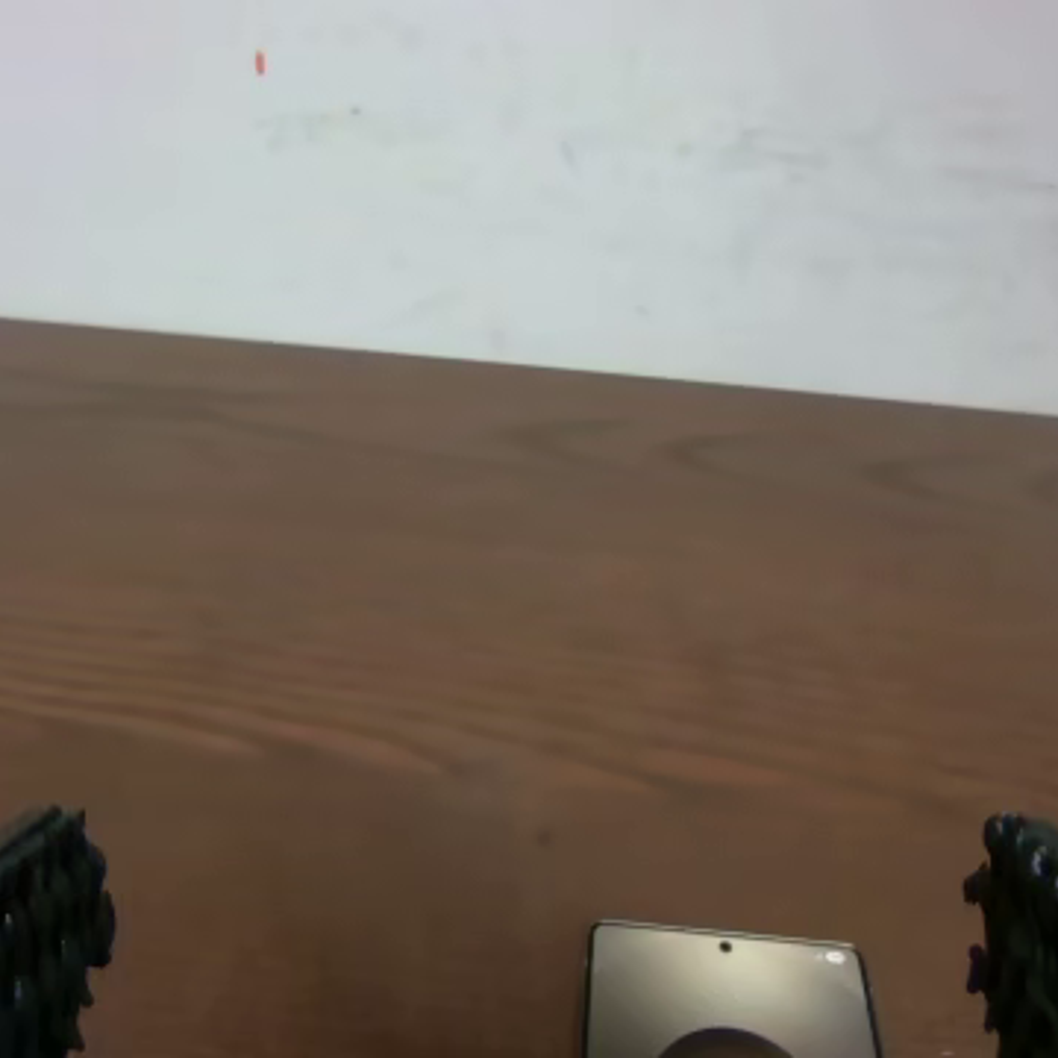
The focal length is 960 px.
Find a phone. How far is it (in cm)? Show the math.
Location: (695, 994)
Opposite edges: (586, 988), (868, 988)
Apparent size = 868 − 586 = 282 px
Physical size ≈ 7.6 cm
Depth = focal length × physical size / apparent size = 960 × 7.6 / 282 = 25.9 cm
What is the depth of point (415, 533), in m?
0.443
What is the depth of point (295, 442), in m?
0.509
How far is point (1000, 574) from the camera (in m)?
0.453
